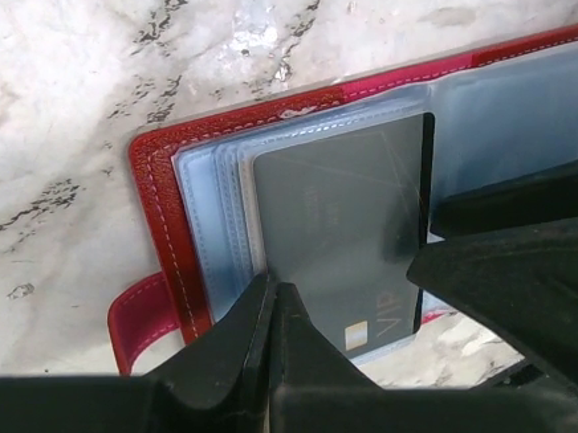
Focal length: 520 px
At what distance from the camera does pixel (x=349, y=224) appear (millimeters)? Roughly 153 mm from the viewpoint.
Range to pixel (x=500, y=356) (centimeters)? The camera is 25.1 cm from pixel (x=500, y=356).
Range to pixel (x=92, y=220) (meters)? It's 0.131 m away.
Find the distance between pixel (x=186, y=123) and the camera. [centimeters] Somewhere near 12.8 cm.
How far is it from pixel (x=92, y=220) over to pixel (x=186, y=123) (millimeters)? I'd say 34 mm.
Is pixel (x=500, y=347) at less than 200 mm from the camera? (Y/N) N
